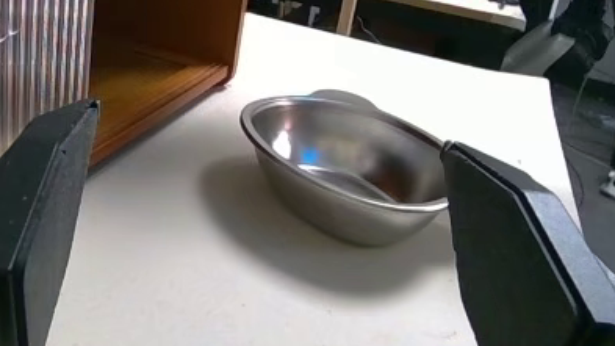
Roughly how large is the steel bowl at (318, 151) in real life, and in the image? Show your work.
Real span ≈ 12.8 cm
Endpoints: (242, 111), (437, 215)
Apparent span = sqrt((437 - 242)^2 + (215 - 111)^2) = 221 px
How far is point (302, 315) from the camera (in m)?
0.278
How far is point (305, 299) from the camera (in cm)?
28.9
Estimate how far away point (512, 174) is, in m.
0.091
